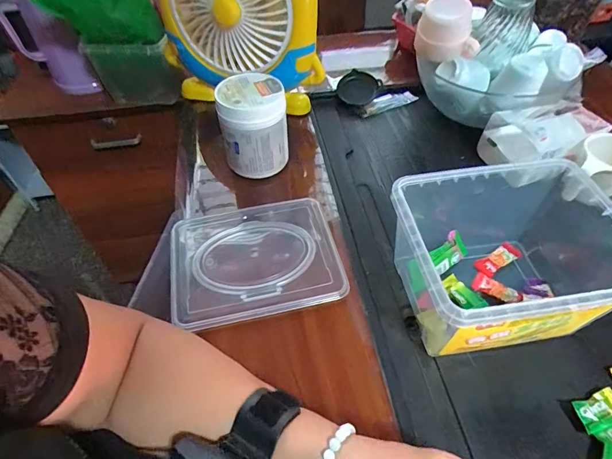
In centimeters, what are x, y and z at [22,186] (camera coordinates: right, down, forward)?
(-101.2, -15.3, 137.2)

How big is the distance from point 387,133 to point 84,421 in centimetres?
54.5

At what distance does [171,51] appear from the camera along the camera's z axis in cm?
61.5

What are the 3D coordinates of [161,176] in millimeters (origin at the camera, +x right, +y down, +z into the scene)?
(-338, -124, 897)

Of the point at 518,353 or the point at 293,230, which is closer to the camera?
the point at 518,353

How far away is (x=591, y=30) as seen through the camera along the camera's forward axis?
146.2 cm

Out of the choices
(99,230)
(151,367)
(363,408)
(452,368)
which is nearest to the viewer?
(151,367)

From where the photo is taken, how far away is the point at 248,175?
526 millimetres

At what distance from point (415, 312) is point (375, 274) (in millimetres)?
64

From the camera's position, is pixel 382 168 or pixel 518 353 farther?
pixel 382 168

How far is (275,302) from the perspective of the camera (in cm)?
41.3

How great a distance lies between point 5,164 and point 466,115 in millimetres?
1457

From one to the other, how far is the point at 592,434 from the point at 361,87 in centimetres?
57.8

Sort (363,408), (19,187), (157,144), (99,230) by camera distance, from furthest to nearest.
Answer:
(19,187), (99,230), (157,144), (363,408)

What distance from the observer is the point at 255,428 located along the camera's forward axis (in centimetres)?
26.7

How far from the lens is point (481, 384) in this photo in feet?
1.237

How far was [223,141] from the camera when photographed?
0.728 meters

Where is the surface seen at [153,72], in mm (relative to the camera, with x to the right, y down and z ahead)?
(-290, -298, 727)

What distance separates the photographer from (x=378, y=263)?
1.540 ft

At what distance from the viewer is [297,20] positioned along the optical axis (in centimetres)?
55.4

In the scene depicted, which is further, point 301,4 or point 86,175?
point 86,175

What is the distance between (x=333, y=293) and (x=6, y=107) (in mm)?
1227

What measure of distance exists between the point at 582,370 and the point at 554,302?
133 mm
